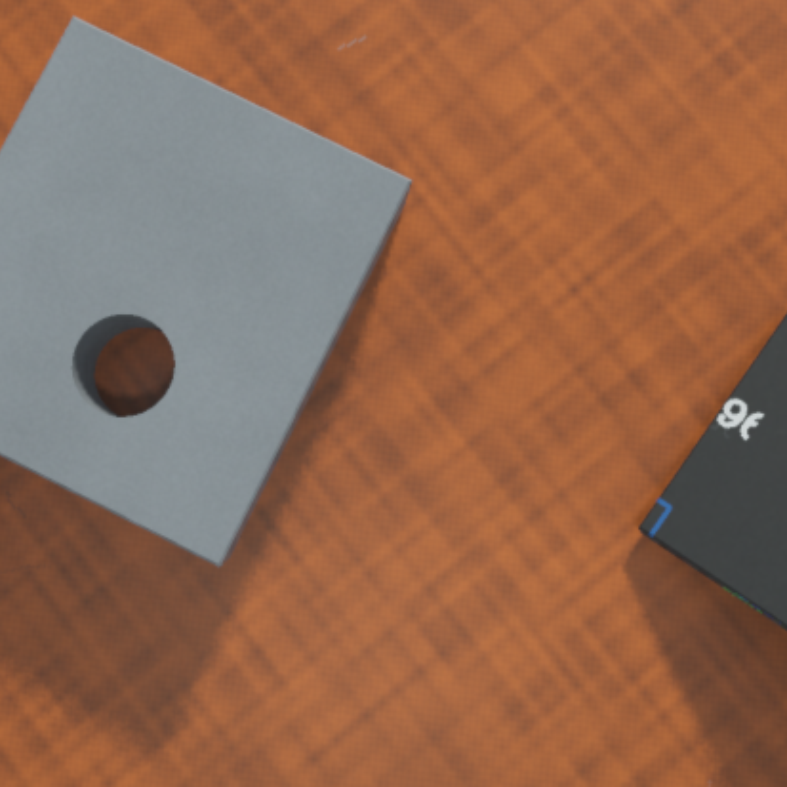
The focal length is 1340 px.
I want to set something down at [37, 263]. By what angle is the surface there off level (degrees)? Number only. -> 0
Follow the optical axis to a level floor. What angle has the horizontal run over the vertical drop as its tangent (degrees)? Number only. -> 4
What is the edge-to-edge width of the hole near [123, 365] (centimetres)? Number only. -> 1.8
